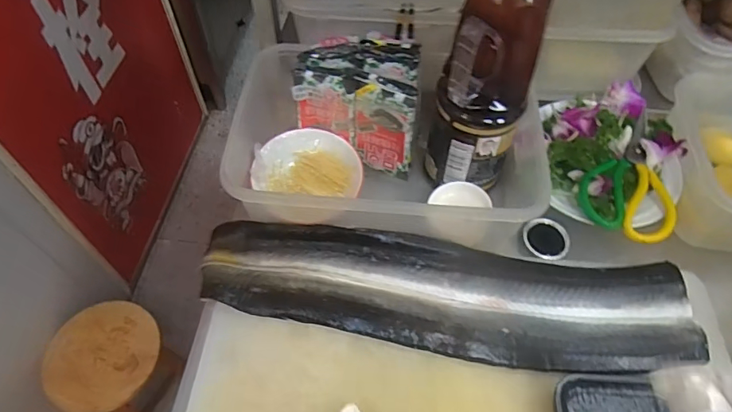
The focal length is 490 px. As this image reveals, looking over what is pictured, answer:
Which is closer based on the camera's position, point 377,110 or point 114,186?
point 377,110

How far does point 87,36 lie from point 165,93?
0.386 m

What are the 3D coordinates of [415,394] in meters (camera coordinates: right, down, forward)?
(0.049, 0.186, 0.479)

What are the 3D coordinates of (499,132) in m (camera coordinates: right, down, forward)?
(0.148, -0.082, 0.540)

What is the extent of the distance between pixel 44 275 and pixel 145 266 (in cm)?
37.2

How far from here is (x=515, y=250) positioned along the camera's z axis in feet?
1.924

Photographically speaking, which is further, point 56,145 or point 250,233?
point 56,145

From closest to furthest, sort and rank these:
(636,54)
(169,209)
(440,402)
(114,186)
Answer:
(440,402)
(636,54)
(114,186)
(169,209)

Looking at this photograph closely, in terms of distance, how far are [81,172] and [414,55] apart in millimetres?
886

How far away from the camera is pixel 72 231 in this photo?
1.100 meters

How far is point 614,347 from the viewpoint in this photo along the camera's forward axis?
0.495 meters

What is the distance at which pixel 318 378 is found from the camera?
48.6 cm

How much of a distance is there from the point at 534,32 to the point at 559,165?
0.205 metres

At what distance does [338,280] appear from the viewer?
1.738ft

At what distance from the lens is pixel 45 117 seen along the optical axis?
0.974 m

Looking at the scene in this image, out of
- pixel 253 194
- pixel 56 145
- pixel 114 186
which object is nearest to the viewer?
pixel 253 194

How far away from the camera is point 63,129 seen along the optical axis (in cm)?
102.2

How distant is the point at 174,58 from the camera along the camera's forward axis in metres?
1.439

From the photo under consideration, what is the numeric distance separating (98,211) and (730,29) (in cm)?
130.7

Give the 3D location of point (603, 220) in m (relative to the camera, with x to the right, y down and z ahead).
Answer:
(0.266, 0.016, 0.546)

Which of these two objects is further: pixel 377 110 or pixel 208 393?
pixel 377 110

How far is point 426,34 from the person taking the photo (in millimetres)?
635

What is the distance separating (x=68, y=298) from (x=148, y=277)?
297 mm
